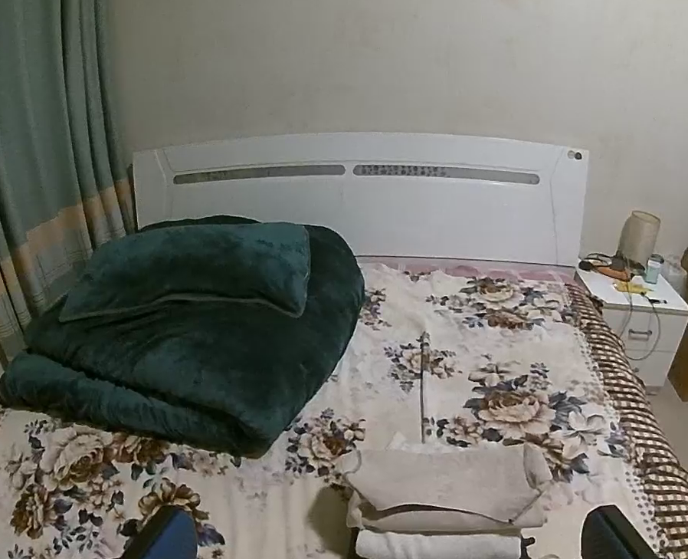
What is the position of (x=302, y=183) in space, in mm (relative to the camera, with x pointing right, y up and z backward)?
(-152, 349, -1676)

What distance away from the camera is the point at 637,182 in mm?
1550

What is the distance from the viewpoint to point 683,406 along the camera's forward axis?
1.53m

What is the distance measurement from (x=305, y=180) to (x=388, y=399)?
0.94 metres

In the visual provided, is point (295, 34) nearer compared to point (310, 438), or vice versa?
point (310, 438)

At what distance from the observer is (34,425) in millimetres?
911

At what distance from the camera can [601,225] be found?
1.66 meters

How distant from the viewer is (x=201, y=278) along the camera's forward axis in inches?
43.25

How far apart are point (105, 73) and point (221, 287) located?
1.13 m

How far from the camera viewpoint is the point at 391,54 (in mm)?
1492

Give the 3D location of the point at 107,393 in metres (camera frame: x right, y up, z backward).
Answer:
(-0.524, -0.226, -0.918)

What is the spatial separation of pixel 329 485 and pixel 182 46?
156.0cm

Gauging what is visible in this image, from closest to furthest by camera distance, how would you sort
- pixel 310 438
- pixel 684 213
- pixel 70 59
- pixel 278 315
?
pixel 310 438
pixel 278 315
pixel 70 59
pixel 684 213

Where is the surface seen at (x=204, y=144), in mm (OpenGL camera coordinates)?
(-525, 521, -1672)

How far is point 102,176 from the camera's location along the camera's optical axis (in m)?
1.61

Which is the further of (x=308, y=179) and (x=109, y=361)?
(x=308, y=179)

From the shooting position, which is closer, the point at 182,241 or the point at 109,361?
the point at 109,361

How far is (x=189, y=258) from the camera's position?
1129 millimetres

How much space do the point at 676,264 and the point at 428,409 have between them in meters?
1.43

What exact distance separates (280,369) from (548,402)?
23.69 inches

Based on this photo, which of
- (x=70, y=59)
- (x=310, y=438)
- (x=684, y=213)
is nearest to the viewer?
(x=310, y=438)

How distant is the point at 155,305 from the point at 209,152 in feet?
2.72

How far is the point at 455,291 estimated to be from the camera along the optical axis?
1.44 m
